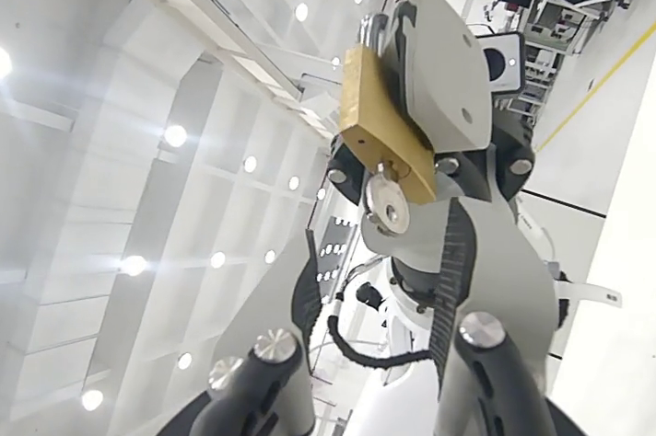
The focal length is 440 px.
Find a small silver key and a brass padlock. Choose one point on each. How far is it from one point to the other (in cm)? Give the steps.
Small silver key: pixel (389, 210), depth: about 17.5 cm
Brass padlock: pixel (381, 110), depth: about 17.1 cm
Gap across the image: about 3.8 cm
Depth gap = 17.5 - 17.1 = 0.4 cm
Total distance = sqrt(gap across the image^2 + depth gap^2) = sqrt(3.8^2 + 0.4^2) = 3.8 cm
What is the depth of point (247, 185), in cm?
616.3
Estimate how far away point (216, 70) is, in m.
5.044
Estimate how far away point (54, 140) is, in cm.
368.1
